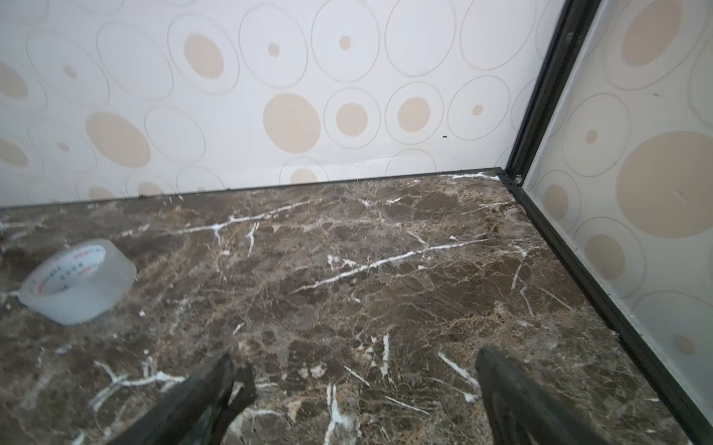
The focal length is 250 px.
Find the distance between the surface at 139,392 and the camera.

25.1 centimetres

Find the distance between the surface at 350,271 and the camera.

33.7 centimetres

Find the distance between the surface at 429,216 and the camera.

39.6 centimetres

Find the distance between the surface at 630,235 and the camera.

30.5 centimetres

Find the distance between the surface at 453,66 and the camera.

39.9 centimetres

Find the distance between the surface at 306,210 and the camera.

43.4 centimetres

